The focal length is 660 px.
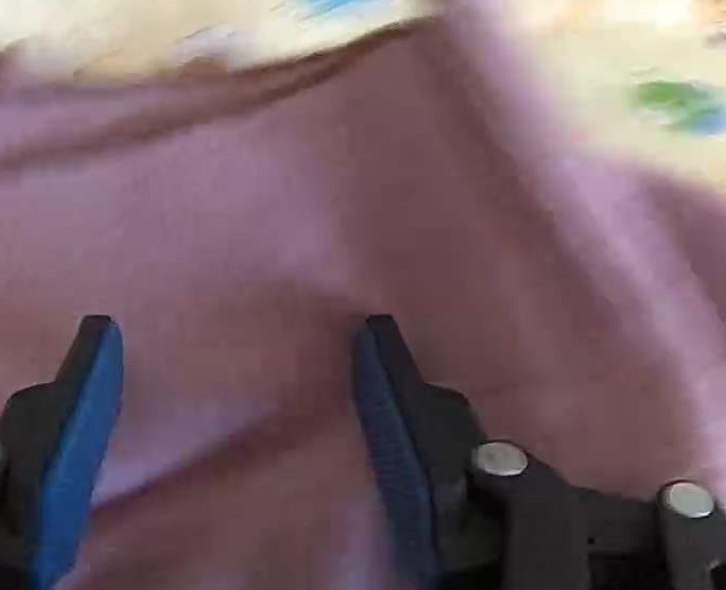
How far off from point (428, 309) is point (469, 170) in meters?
0.030

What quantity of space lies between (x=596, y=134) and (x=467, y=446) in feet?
0.315

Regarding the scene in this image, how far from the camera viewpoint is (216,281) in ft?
0.422

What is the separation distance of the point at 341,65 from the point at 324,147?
2.5 cm

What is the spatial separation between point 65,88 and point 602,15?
15.1 cm

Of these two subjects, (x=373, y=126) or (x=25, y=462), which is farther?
(x=373, y=126)

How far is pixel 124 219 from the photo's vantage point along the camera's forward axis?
13.7cm

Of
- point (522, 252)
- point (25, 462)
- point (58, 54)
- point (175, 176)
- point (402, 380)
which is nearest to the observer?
point (25, 462)

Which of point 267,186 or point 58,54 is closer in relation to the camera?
point 267,186

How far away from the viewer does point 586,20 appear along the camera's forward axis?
0.166 m

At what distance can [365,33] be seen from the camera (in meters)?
0.162

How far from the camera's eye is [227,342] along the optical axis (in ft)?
0.399

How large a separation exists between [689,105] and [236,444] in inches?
5.24

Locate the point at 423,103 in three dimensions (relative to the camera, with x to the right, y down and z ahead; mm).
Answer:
(14, -41, 141)

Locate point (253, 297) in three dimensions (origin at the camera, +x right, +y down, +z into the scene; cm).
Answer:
(-2.1, 0.1, 12.6)

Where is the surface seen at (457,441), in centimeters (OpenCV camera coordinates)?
(1.3, 2.0, 8.7)

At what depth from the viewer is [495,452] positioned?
8.3 cm

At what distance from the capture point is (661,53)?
0.160m

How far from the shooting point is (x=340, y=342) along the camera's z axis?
121 mm

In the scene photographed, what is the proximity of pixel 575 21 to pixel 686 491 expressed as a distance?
13.4cm

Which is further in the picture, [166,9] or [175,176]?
[166,9]

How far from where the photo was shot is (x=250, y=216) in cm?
13.5

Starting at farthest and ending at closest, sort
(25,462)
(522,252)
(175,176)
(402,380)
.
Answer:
(175,176), (522,252), (402,380), (25,462)
